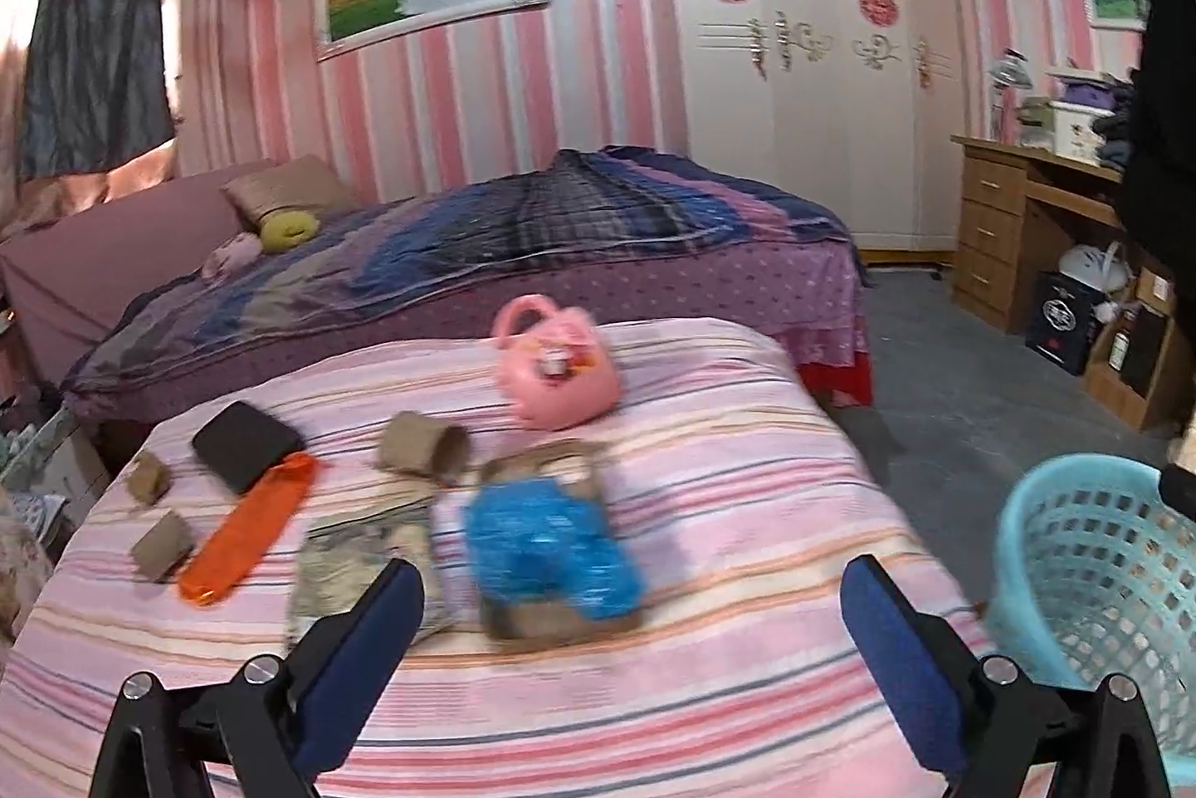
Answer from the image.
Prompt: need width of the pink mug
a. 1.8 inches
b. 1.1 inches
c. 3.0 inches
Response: c

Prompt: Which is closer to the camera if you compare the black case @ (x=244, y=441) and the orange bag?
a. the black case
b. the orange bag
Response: b

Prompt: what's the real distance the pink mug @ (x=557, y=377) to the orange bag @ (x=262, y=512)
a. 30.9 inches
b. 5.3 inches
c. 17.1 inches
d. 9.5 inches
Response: d

